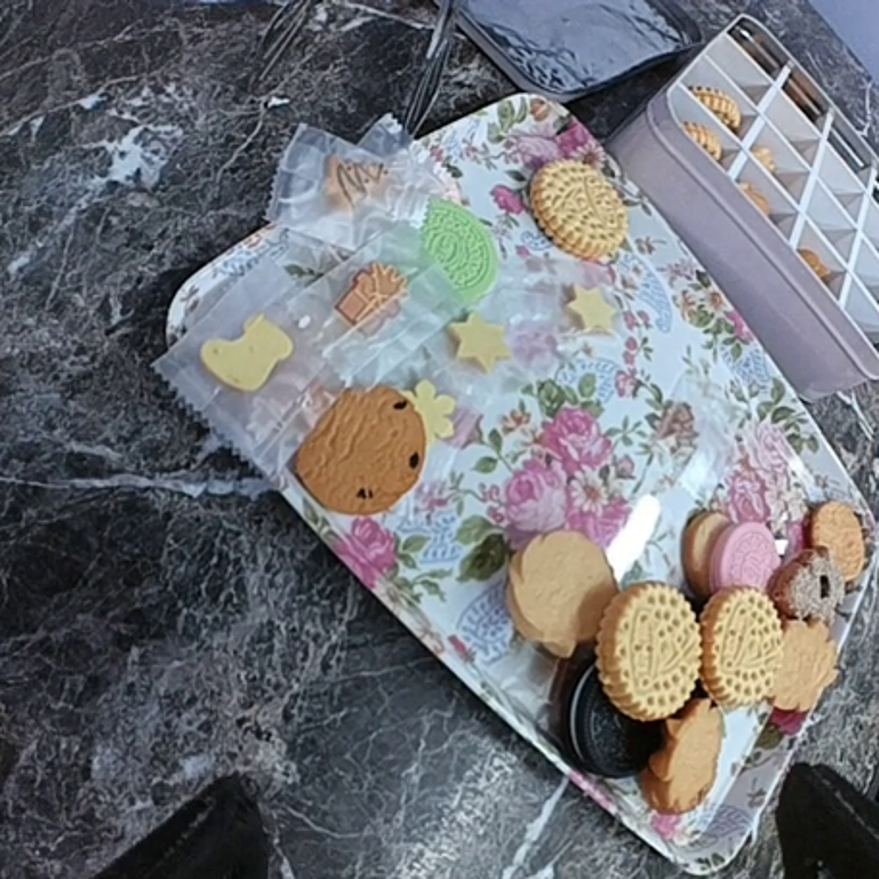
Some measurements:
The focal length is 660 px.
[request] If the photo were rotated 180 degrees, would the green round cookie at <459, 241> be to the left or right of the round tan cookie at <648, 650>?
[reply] right
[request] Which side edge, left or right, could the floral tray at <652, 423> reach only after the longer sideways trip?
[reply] left
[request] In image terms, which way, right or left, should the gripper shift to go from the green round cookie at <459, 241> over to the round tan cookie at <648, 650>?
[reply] right
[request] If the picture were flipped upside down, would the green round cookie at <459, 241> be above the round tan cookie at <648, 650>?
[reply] no
